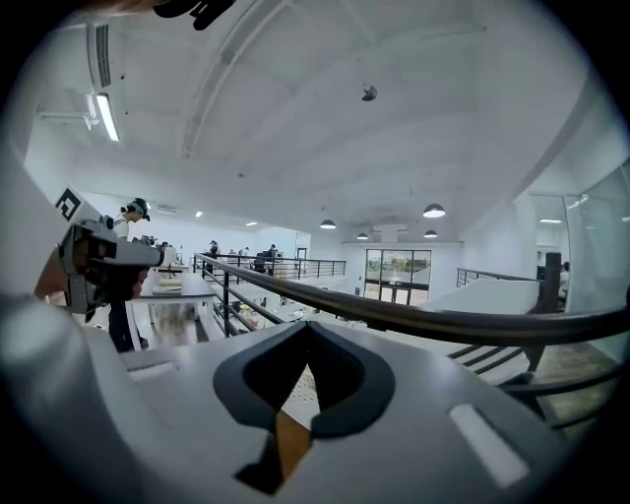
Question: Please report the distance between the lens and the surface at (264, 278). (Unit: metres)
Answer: 0.82

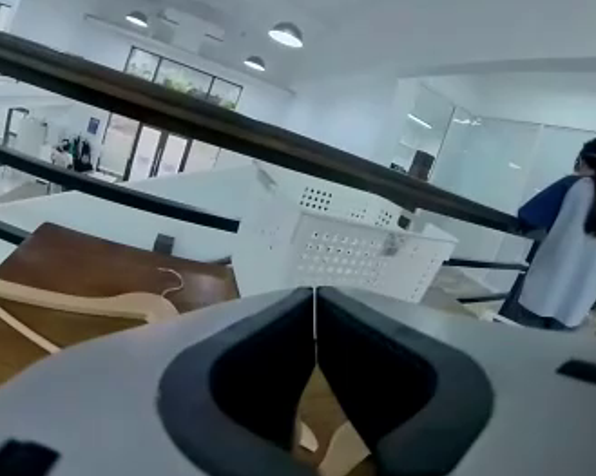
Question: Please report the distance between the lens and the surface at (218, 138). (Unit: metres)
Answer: 0.50

